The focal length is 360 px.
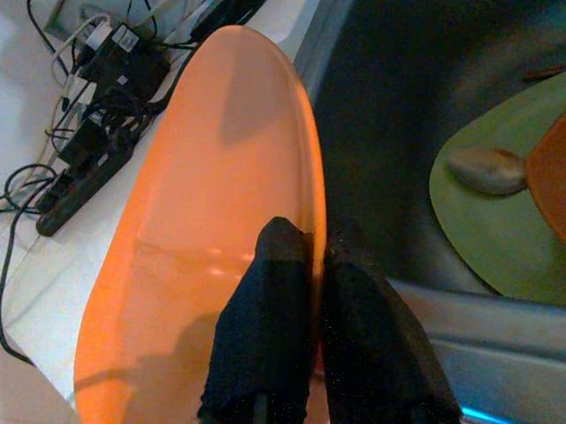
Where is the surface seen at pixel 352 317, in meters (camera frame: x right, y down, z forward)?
(0.012, 0.019, 0.063)

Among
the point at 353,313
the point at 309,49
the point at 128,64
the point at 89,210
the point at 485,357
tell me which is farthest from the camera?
the point at 128,64

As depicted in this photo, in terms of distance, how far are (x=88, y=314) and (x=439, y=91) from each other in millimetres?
362

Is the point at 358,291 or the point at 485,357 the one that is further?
the point at 485,357

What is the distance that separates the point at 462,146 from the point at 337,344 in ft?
1.028

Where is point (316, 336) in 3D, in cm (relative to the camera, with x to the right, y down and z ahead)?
(0.7, 2.6, 7.3)

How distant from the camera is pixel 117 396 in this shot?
0.179m

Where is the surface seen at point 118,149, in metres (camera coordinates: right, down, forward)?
(-0.242, -0.087, 0.516)

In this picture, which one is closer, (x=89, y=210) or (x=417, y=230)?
(x=417, y=230)

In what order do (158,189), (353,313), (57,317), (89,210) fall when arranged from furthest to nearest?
(89,210), (57,317), (158,189), (353,313)

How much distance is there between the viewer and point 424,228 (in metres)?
0.318

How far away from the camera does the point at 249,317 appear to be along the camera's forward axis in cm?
6.2

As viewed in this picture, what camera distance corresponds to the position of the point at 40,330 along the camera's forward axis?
39.7cm

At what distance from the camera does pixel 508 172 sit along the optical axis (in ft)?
0.899

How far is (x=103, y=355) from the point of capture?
0.196m

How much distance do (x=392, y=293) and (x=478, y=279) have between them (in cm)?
24.8

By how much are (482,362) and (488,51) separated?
0.352 meters

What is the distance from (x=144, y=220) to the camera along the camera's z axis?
0.239 m

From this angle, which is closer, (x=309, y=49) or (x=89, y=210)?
(x=309, y=49)

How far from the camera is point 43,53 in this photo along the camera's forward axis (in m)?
0.708

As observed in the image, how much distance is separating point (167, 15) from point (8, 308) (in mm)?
541

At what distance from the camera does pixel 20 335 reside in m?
0.436

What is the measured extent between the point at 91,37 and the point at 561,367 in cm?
73.3
